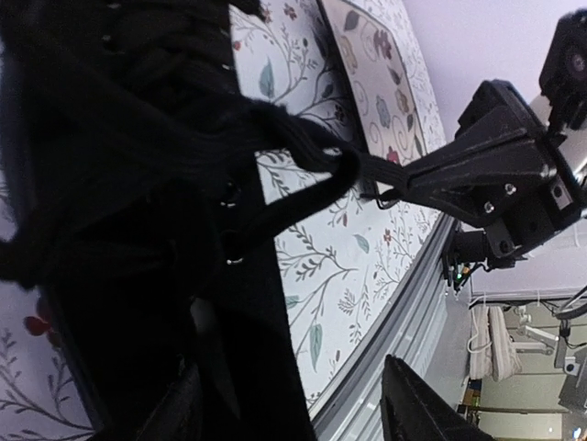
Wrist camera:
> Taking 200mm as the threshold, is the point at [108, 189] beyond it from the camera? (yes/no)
no
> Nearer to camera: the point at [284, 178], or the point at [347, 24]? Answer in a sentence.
Weighing the point at [284, 178] against the point at [347, 24] for camera distance, the nearer is the point at [284, 178].
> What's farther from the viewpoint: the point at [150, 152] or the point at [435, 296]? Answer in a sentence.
As for the point at [150, 152] and the point at [435, 296], the farther away is the point at [435, 296].
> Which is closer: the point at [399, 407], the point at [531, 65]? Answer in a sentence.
From the camera's viewpoint, the closer of the point at [399, 407] and the point at [531, 65] is the point at [399, 407].
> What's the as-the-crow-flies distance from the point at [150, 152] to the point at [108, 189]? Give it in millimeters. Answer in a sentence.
As the crow flies, the point at [150, 152] to the point at [108, 189] is 17mm.
